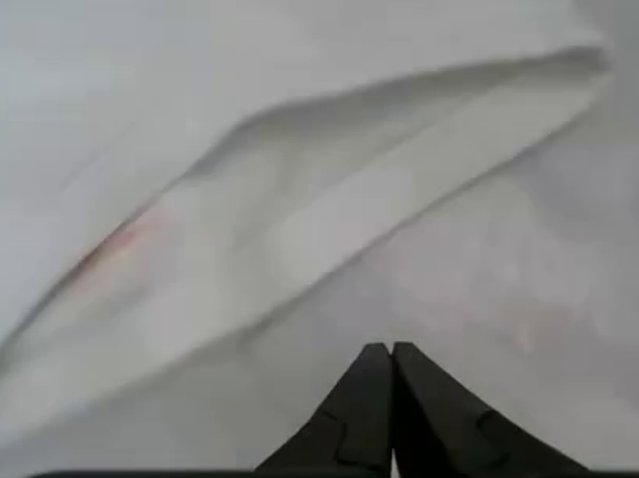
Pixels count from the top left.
Question: whats the distance to the white cloth seen at (30, 110) from the gripper fingers
Use mm.
Answer: 148 millimetres

